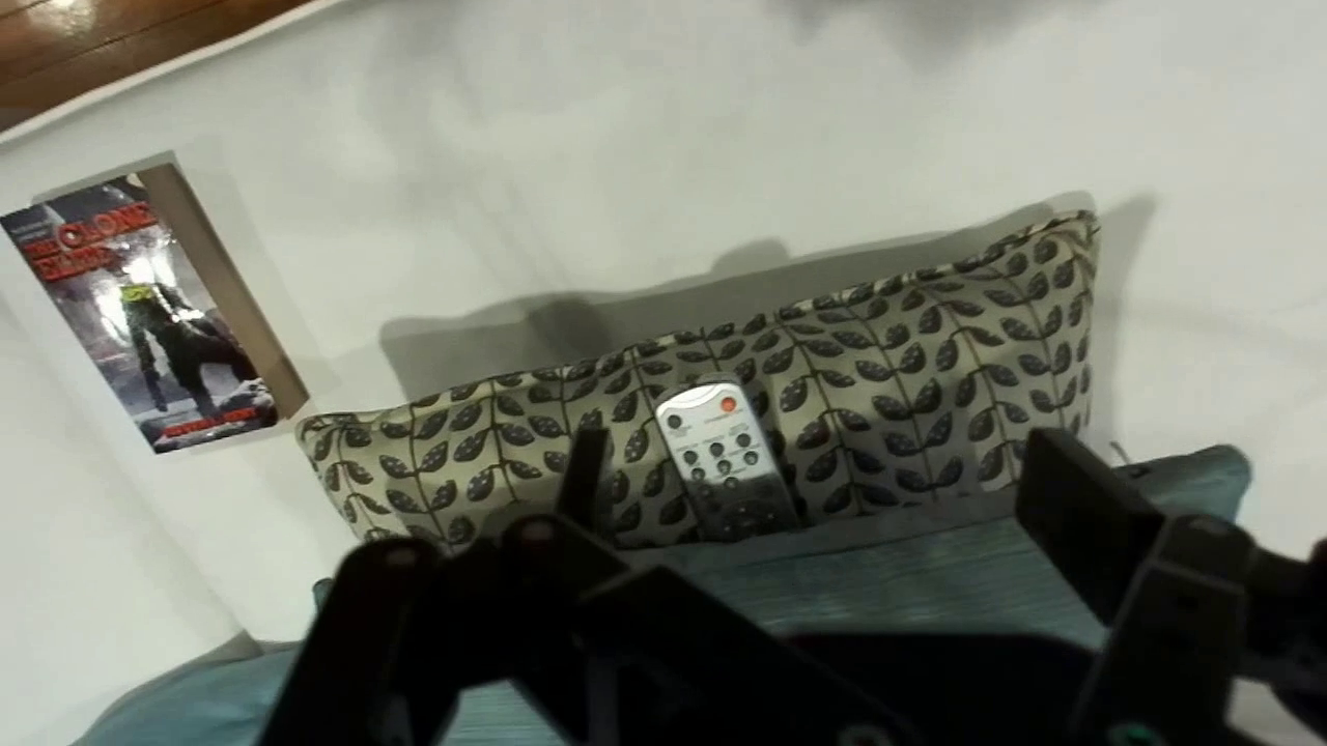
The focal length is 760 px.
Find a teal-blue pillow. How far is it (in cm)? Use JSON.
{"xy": [880, 584], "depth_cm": 30.0}
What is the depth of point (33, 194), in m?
0.477
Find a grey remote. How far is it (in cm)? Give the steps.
Position in the image: (715, 440)
Edges: (683, 480), (770, 447)
Span in pixels = sqrt((770 - 683)^2 + (480 - 447)^2) = 93 px
Physical span ≈ 4.7 cm
Depth = focal length * physical span / span in pixels = 760 * 4.7 / 93 = 38.4 cm
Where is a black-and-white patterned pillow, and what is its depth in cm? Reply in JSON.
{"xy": [911, 414], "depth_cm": 39.8}
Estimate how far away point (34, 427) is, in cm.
55.3
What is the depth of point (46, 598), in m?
0.621
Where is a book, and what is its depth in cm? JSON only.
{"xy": [156, 320], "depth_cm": 47.6}
